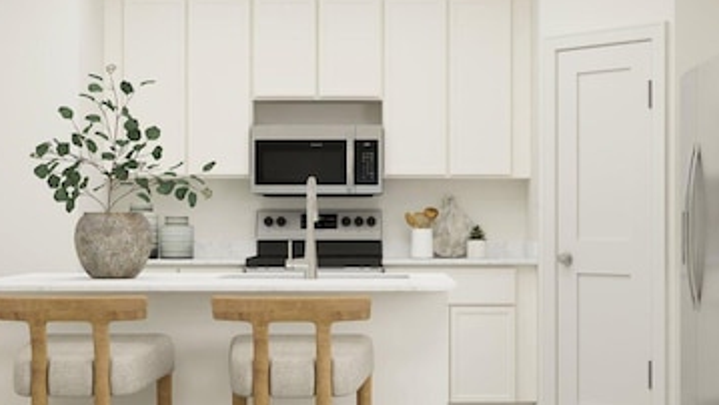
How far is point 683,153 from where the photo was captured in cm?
496

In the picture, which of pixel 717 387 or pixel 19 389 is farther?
pixel 717 387

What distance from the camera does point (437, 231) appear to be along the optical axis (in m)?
6.68

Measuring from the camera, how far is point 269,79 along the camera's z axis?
657 centimetres

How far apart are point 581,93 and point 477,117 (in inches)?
28.4

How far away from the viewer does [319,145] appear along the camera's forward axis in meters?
6.48

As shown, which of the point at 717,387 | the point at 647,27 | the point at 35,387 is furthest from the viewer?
the point at 647,27

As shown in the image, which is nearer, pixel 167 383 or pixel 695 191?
pixel 167 383

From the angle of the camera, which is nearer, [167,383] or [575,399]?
[167,383]

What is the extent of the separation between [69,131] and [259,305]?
302 cm

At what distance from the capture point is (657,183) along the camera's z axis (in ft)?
18.8

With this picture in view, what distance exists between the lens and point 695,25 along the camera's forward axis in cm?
570

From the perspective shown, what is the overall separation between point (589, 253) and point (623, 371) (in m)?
0.64

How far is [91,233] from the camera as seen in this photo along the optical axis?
13.1 feet

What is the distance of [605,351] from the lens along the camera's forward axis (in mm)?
5888

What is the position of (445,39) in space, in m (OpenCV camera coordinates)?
(0.50, -0.94, 6.52)

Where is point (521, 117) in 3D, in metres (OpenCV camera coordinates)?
(0.93, -0.49, 6.50)

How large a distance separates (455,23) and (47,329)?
3557mm

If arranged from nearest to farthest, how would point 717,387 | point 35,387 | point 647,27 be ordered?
point 35,387, point 717,387, point 647,27

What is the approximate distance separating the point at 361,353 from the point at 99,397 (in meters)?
0.81

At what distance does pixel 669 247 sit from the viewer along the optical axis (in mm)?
5677

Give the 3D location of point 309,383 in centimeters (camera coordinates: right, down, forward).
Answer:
(-15, 54, 339)

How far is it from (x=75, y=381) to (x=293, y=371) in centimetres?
66
